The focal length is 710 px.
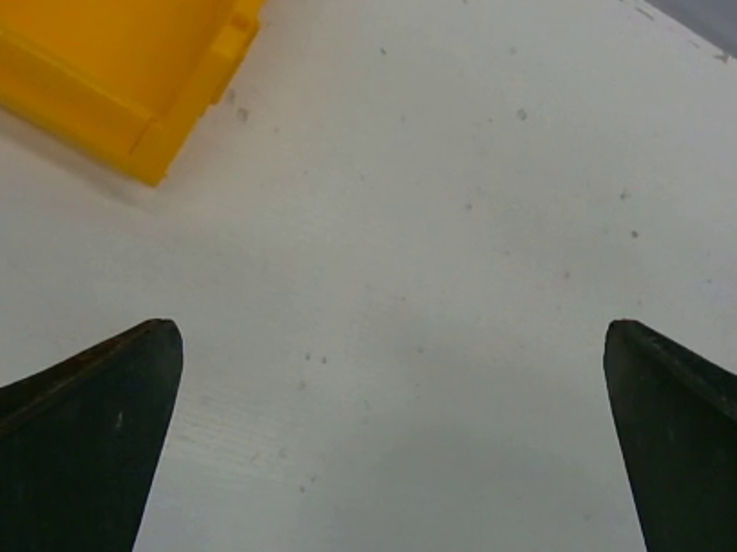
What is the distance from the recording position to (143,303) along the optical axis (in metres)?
0.310

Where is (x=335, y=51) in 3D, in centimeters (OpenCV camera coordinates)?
(-1.8, -12.5, 39.0)

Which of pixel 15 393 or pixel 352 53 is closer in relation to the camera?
pixel 15 393

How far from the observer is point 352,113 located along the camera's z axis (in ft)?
1.257

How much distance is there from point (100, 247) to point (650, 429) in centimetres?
25.3

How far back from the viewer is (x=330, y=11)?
15.62 inches

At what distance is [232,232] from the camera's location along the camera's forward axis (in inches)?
13.21

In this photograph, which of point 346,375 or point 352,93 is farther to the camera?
point 352,93

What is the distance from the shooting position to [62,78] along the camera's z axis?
279 millimetres

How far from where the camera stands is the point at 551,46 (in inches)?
18.37

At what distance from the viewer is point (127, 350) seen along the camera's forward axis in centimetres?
13.0

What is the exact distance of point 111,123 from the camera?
11.30 inches

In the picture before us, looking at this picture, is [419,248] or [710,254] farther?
[710,254]

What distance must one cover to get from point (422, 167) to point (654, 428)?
29.1 centimetres

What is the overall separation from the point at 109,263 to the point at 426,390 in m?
0.160

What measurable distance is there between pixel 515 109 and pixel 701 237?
16.9 cm

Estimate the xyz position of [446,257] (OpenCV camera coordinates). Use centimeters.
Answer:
(4.3, -1.0, 38.3)

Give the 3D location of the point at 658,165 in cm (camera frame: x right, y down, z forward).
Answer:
(20.4, -7.8, 48.0)

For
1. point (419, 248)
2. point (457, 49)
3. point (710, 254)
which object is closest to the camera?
point (419, 248)

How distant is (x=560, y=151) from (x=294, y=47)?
17.9cm

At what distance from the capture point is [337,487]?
1.062 feet

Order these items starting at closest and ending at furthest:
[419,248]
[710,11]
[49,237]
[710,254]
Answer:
[49,237] < [419,248] < [710,254] < [710,11]

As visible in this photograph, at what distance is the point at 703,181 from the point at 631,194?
0.081m
